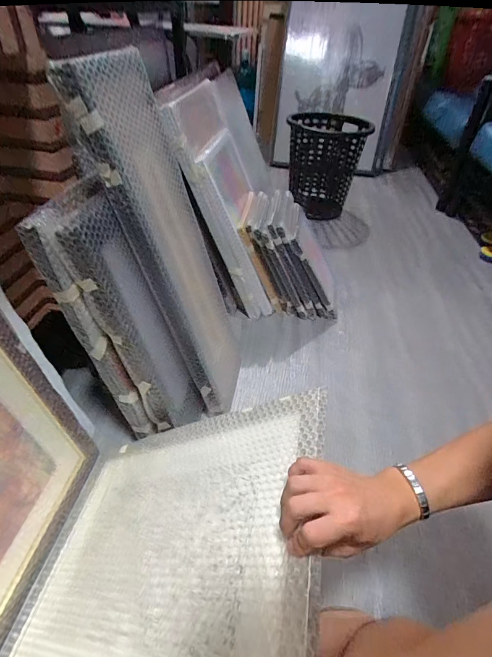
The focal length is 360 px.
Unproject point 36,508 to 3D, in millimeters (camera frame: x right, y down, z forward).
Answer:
(-353, 304, 614)

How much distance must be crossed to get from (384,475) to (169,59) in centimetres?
135.3

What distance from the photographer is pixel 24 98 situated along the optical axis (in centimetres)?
48.3

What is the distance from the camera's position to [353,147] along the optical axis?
1749mm

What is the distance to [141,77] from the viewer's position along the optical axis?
581 millimetres

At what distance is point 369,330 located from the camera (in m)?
1.174

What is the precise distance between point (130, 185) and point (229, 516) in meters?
0.466

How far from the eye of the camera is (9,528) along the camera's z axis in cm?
55.9

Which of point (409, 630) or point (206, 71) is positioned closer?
point (409, 630)

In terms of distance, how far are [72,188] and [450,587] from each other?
35.77 inches

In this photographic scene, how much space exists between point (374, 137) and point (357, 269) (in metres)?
0.806

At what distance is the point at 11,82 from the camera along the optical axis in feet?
1.566

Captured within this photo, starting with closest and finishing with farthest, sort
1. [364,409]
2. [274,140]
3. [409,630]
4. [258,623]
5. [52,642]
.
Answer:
[409,630] < [258,623] < [52,642] < [364,409] < [274,140]

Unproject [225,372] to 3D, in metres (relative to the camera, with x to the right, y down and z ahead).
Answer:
(-0.049, 0.107, 0.882)

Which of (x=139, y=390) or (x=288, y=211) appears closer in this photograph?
(x=139, y=390)

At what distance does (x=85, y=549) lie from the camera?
0.576 m

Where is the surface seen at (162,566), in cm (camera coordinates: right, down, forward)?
(-10.5, 30.0, 46.0)

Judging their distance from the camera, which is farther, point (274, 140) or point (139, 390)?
point (274, 140)

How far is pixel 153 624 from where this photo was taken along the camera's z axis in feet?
1.347

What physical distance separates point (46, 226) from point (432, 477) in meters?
0.540

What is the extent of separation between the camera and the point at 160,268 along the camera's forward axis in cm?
59.9

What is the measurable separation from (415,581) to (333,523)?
45.9cm

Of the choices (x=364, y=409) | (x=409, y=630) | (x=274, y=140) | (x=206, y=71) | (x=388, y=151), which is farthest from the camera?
(x=274, y=140)
